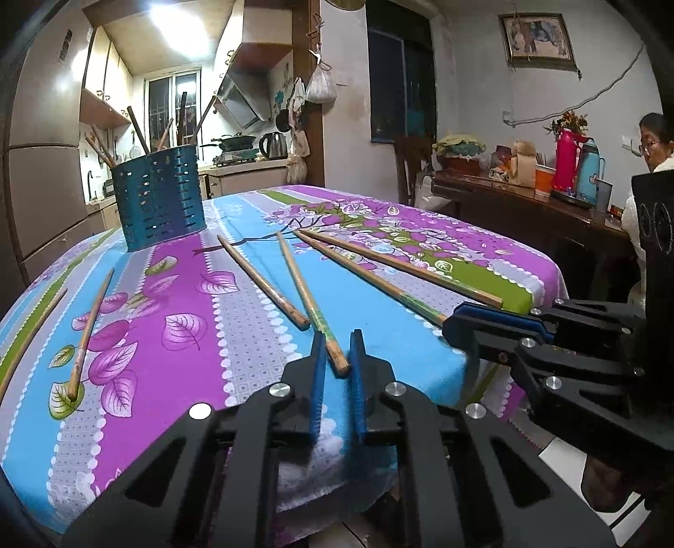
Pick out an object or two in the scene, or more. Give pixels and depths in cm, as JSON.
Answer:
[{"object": "blue holder", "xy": [159, 196], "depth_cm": 30.2}, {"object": "tablecloth", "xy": [181, 363], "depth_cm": 11.9}, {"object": "green-banded chopstick", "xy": [310, 302], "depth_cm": 16.6}]

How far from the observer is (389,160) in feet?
5.357

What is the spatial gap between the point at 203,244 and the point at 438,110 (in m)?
2.306

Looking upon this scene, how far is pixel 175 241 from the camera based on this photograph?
32.1 cm

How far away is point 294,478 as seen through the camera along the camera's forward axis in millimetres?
73

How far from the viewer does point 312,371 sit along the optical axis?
0.090 m

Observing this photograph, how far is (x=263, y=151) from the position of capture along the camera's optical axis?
156.8cm

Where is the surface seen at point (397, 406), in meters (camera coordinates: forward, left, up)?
(0.070, -0.018, -0.038)

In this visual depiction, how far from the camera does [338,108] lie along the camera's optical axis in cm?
128.2

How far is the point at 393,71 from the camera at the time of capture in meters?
1.417

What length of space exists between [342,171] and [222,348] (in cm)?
151.0

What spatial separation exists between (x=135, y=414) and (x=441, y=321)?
174mm

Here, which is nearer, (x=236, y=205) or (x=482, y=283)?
(x=482, y=283)

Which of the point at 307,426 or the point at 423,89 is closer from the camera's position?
the point at 307,426

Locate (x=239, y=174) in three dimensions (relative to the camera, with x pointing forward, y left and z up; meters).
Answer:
(1.417, 0.602, 0.640)

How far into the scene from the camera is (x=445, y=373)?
4.31 inches

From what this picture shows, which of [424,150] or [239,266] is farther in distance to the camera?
[424,150]

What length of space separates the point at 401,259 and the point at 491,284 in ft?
0.270
